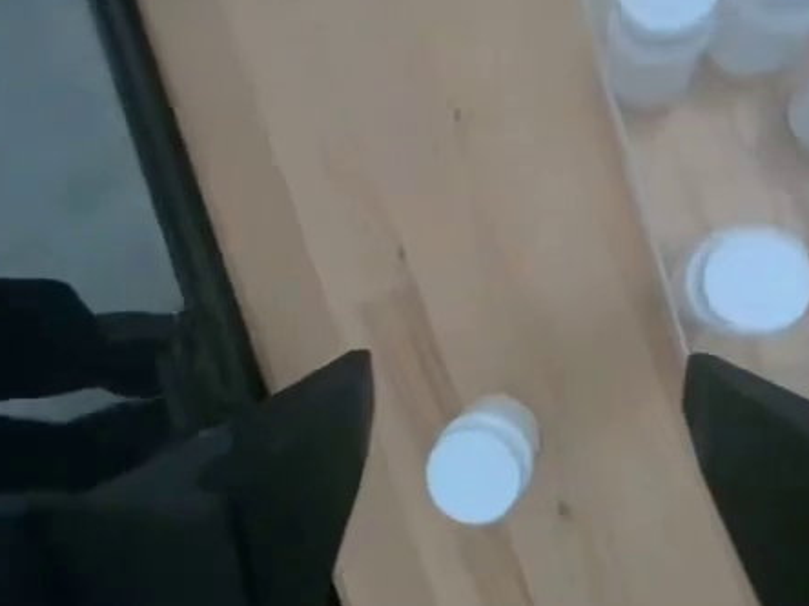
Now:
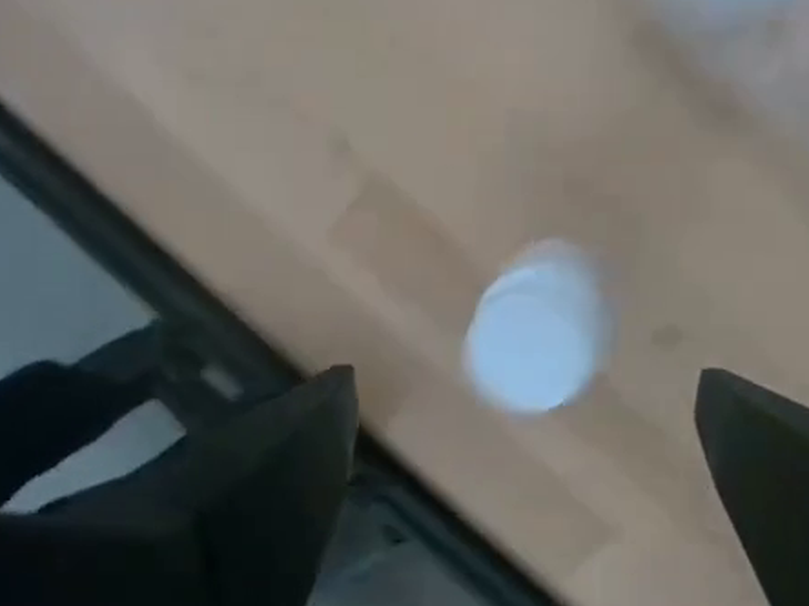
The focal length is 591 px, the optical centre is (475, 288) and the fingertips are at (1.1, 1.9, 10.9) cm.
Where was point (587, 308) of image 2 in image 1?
[529, 467]
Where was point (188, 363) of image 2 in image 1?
[188, 348]
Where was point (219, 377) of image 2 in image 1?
[206, 371]
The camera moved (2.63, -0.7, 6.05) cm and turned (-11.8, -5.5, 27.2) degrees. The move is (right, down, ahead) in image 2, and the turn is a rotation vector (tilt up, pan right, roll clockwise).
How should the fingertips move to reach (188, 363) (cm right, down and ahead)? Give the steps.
Same point in image 1: (188, 348)
Lens distortion: small
Corrected for the turn = (188, 348) rotated by (11.8, 5.5, -27.2) degrees = (286, 335)
Shift in x = 286 - 188 = 98 px
Pixels from centre = 286 - 475 = -189 px
Depth = (focal length × move right - pixels from centre × move ahead) / shift = (591 × 2.63 - (-189) × 6.05) / 98 = (1554.33 - (-1143.45)) / 98 = 2697.78 / 98 = 27.5 cm
Right of the camera = (x - centre x) × depth / focal length = (188 - 475) × 27.5 / 591 = -13.4 cm
Down from the camera = (y - centre y) × depth / focal length = (363 - 288) × 27.5 / 591 = 3.5 cm
Offset = (right, down, depth) - fingertips = (-13.4, 3.5, 27.5) - (1.1, 1.9, 10.9) = (-14.5, 1.6, 16.6) cm
Between the fingers? no
